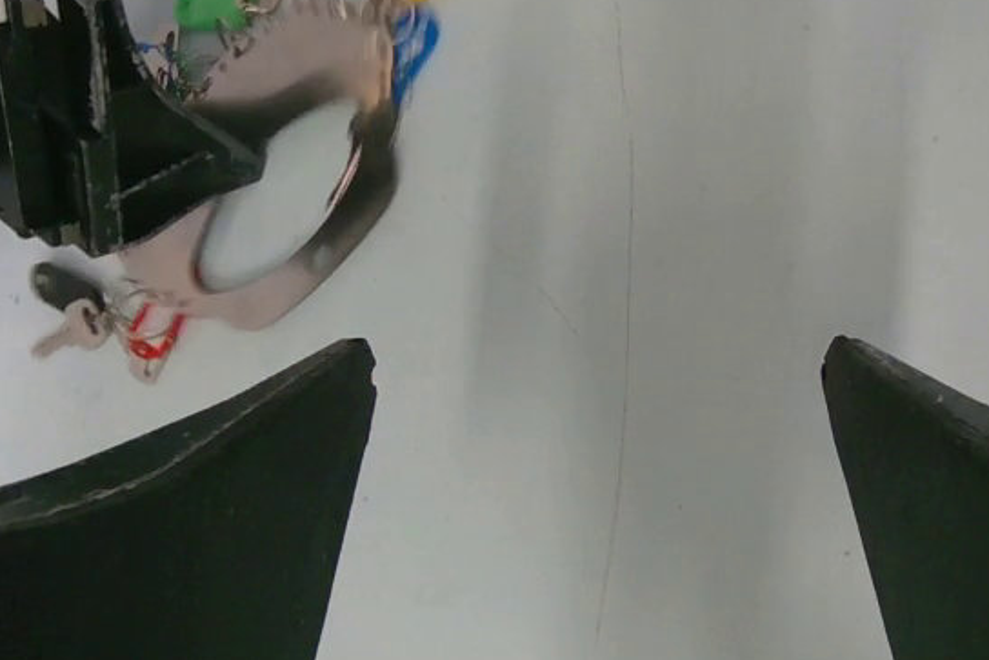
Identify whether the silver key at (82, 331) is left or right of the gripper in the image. Left
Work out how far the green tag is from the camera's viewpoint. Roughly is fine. 0.38 m
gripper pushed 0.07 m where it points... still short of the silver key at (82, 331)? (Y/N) Y
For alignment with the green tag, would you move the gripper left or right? Left
